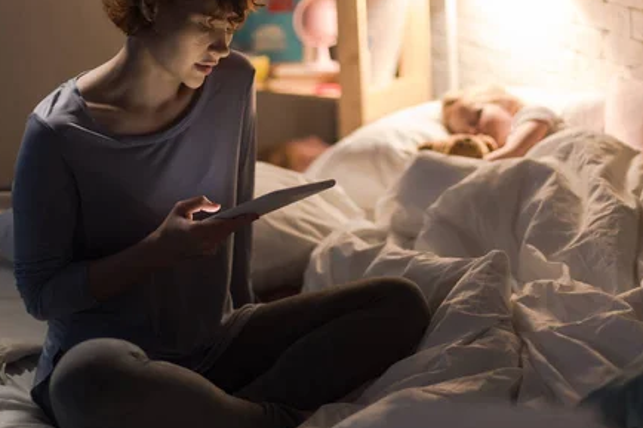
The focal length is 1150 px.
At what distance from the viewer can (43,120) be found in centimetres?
161

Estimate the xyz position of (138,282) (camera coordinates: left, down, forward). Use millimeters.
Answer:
(265, 99, 1678)

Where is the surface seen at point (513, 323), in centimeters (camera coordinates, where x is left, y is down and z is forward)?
(-31, 18, 185)

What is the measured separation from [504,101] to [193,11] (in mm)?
1366

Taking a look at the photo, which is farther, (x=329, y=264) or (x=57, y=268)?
(x=329, y=264)

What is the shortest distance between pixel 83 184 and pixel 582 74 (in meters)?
1.75

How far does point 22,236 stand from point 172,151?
10.2 inches

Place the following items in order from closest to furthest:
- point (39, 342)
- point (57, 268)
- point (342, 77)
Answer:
point (57, 268)
point (39, 342)
point (342, 77)

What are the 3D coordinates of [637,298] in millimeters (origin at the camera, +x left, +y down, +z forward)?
(-516, 138, 1884)

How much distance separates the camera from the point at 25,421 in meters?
1.73

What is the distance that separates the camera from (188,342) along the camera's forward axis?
68.2 inches

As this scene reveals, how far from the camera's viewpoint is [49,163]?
1.60m

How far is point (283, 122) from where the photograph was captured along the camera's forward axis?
425 cm

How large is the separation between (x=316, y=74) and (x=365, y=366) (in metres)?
1.80

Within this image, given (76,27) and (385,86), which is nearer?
(385,86)

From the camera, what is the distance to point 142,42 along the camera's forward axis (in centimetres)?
169

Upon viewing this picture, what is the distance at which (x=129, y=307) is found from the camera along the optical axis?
1695 mm

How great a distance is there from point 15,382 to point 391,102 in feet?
5.60

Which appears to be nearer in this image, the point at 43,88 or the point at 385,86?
the point at 385,86

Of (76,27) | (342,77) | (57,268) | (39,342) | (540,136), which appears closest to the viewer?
(57,268)

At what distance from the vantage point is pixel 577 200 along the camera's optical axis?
7.16 ft

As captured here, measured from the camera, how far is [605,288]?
1.97m

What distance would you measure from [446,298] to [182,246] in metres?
0.50
